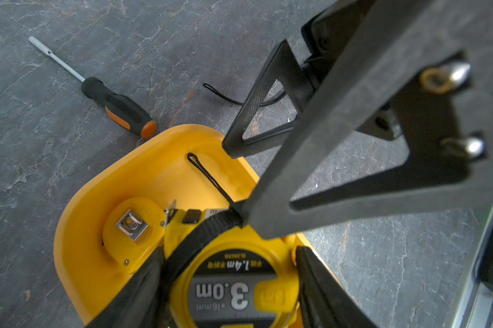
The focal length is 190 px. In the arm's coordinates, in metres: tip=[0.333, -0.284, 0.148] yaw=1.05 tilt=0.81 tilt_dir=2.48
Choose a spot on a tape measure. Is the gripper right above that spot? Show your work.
Tape measure: pixel (237, 287)
Where the gripper would land: (230, 259)
Gap right in the image ≈ 0.000 m
Gap up in the image ≈ -0.006 m
Image right, in the arm's axes = (cos(yaw), sin(yaw)) = (cos(1.05), sin(1.05)) = (0.498, 0.867)
Image up, in the arm's axes = (-sin(yaw), cos(yaw)) = (-0.867, 0.498)
Move = gap right × image right + gap up × image up = 0.000 × (0.498, 0.867) + (-0.006) × (-0.867, 0.498) = (0.005, -0.003) m
Goal = tip + move = (0.333, -0.284) + (0.005, -0.003) = (0.338, -0.287) m
Length of the move = √(0.005² + (-0.003)²) = 0.006 m
Lined up (within 0.02 m)? 0.006 < 0.02, so yes
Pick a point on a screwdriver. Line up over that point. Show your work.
Screwdriver: pixel (123, 110)
Where the gripper would land: (230, 259)
Gap right in the image ≈ -0.105 m
Gap up in the image ≈ 0.127 m
Image right, in the arm's axes = (cos(yaw), sin(yaw)) = (cos(1.05), sin(1.05)) = (0.498, 0.867)
Image up, in the arm's axes = (-sin(yaw), cos(yaw)) = (-0.867, 0.498)
Move = gap right × image right + gap up × image up = -0.105 × (0.498, 0.867) + 0.127 × (-0.867, 0.498) = (-0.162, -0.028) m
Goal = tip + move = (0.333, -0.284) + (-0.162, -0.028) = (0.171, -0.312) m
Length of the move = √((-0.162)² + (-0.028)²) = 0.164 m
Already lined up (within 0.02 m)? 0.164 ≥ 0.02, so no
